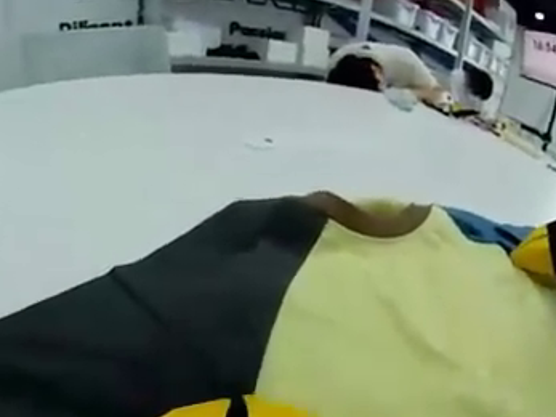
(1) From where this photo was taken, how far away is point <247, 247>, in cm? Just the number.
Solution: 19.0
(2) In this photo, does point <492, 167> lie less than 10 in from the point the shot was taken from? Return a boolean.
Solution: False
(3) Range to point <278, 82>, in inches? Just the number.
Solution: 35.7
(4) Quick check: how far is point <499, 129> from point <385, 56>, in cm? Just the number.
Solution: 62.1
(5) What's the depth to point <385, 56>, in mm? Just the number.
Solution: 1388
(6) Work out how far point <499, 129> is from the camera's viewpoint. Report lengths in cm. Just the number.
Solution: 132.0
